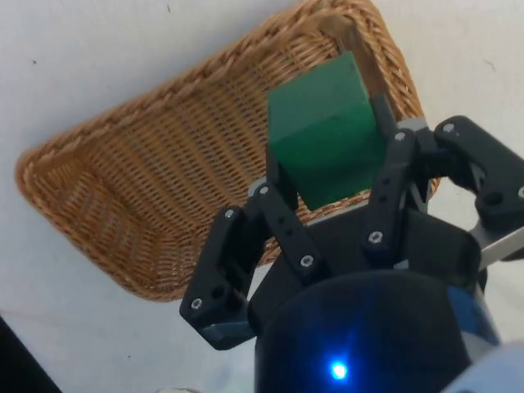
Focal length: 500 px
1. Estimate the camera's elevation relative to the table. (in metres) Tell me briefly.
The camera is 0.370 metres above the table.
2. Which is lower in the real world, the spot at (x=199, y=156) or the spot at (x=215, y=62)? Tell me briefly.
Of the spot at (x=199, y=156) and the spot at (x=215, y=62), the spot at (x=199, y=156) is lower.
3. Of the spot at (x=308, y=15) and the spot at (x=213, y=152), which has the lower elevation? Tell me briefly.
Of the spot at (x=308, y=15) and the spot at (x=213, y=152), the spot at (x=213, y=152) is lower.
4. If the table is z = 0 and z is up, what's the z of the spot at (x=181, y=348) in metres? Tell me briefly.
Relative to the table, the height of the spot at (x=181, y=348) is 0.000 metres.
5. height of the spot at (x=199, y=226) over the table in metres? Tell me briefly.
Measured up from the table, the spot at (x=199, y=226) is at 0.016 metres.
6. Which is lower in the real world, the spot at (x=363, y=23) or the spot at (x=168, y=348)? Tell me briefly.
Of the spot at (x=363, y=23) and the spot at (x=168, y=348), the spot at (x=168, y=348) is lower.
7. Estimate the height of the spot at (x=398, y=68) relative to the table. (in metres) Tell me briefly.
Measured up from the table, the spot at (x=398, y=68) is at 0.061 metres.
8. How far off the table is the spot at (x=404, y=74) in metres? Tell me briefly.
The spot at (x=404, y=74) is 0.061 metres above the table.
